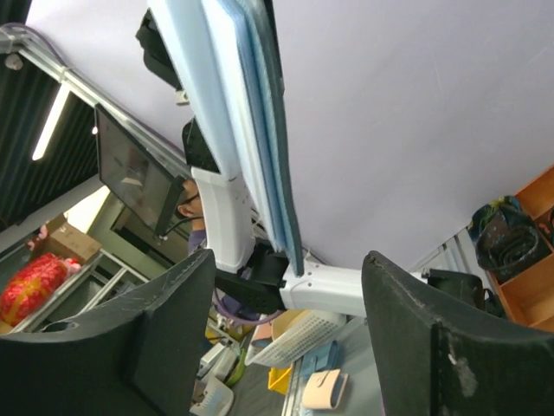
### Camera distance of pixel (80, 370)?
About 0.06 meters from the camera.

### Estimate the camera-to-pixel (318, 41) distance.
Approximately 0.64 meters.

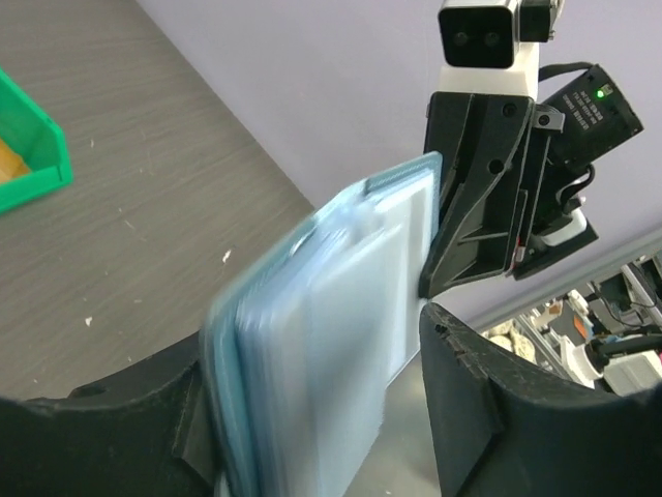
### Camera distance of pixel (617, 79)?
About 0.67 meters from the camera.

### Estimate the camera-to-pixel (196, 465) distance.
Approximately 0.08 meters.

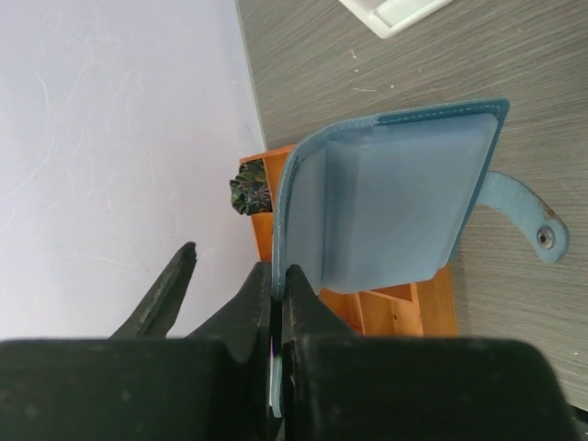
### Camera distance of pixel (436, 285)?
About 0.38 meters from the camera.

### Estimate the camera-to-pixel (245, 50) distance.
Approximately 0.64 meters.

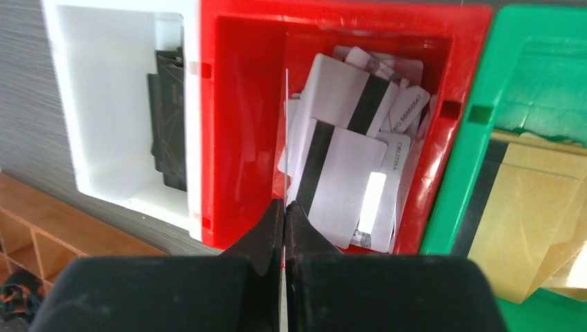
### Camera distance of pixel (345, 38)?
About 0.18 meters from the camera.

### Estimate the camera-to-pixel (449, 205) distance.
Approximately 0.12 meters.

